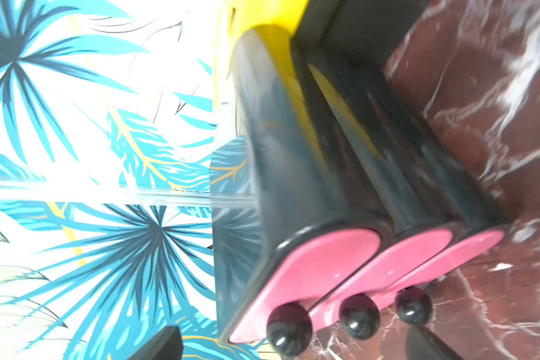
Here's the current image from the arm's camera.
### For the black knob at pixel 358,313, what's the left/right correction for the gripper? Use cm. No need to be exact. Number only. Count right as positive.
5

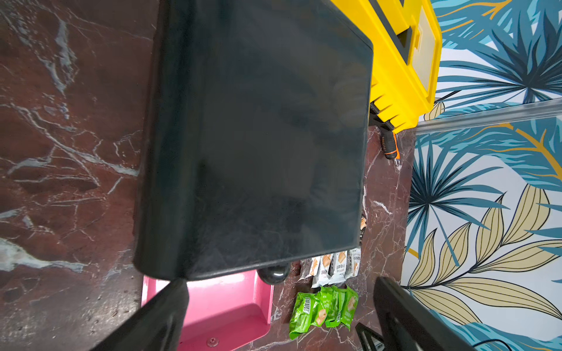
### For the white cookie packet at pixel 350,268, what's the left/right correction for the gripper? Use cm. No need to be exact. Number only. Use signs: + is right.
17

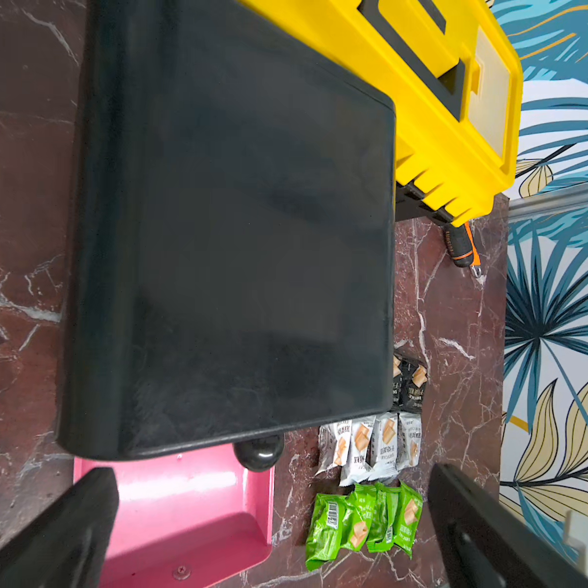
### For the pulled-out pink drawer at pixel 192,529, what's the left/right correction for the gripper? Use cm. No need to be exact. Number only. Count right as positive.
-8

